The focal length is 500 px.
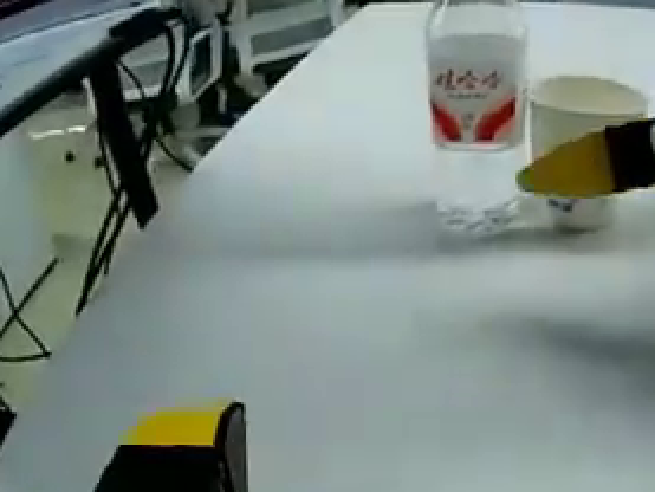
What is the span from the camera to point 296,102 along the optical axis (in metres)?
0.526

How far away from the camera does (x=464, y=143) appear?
0.255 meters

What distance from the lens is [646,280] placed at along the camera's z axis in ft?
0.755

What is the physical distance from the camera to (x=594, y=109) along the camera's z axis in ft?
0.886

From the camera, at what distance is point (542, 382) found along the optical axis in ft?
0.657

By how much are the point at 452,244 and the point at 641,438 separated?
0.159 metres

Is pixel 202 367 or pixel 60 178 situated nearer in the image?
pixel 202 367

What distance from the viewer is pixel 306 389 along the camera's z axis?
0.226 m

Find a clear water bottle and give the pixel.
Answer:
[476,86]

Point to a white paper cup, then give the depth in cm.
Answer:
[573,112], 23.0 cm

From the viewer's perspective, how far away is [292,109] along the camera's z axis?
509mm

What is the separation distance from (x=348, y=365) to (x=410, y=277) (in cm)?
6.7

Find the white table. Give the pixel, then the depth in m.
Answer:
[464, 393], 0.206 m

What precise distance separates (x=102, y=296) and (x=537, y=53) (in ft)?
1.850

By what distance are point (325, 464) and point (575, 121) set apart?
0.207m

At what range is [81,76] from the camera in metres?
0.275

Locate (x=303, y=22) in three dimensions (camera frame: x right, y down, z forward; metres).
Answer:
(-0.146, -0.937, 2.016)

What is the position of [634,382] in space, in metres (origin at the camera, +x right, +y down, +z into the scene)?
(0.130, 0.064, 0.185)

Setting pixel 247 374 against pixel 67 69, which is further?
pixel 67 69
